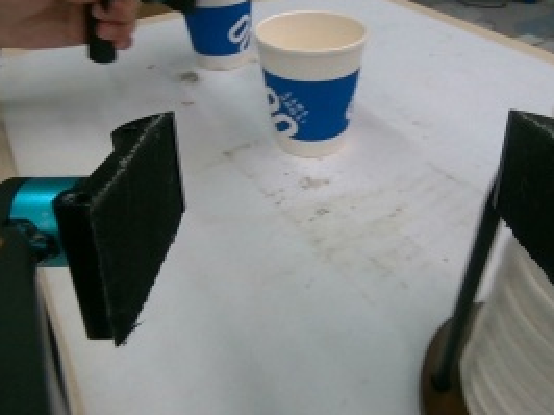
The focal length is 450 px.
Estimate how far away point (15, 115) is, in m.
0.405
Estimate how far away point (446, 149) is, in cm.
36.0
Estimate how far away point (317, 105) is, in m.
0.318
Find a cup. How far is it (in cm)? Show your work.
Pixel: (290, 34)
Edges: (311, 11), (311, 157)
Size in the image = 157 − 11 = 146 px
True size ≈ 11.0 cm
Distance from the camera = focal length × true size ÷ size in the image = 450 × 11.0 ÷ 146 = 33.9 cm
